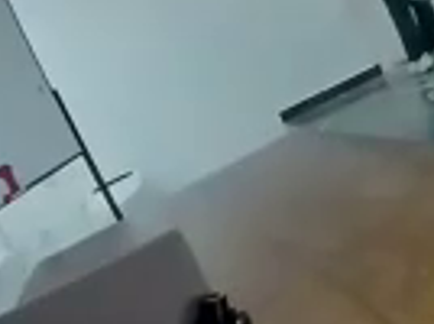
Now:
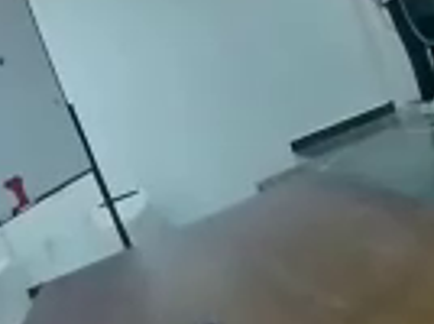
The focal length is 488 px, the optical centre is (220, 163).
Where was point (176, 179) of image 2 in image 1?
[169, 158]
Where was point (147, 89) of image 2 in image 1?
[132, 70]
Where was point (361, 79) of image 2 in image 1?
[345, 44]
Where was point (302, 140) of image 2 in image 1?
[292, 110]
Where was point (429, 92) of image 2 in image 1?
[415, 51]
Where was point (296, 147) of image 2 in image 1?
[285, 117]
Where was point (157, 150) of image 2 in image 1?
[147, 130]
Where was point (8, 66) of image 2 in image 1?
out of view
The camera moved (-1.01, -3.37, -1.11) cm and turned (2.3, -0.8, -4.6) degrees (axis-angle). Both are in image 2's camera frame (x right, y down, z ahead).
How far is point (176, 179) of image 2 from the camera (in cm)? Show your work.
Match in image 1: (169, 158)
Lens distortion: small
Without the rotation = (169, 158) rotated by (-2.3, 0.8, 4.6) degrees = (176, 174)
Shift in y = 174 - 179 = -5 px, too small to triangulate
Depth ≈ 353.0 cm
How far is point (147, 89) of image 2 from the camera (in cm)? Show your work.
Match in image 1: (132, 70)
Lens distortion: small
Without the rotation = (132, 70) rotated by (-2.3, 0.8, 4.6) degrees = (146, 84)
Shift in y = 84 - 89 = -5 px, too small to triangulate
Depth ≈ 344.3 cm
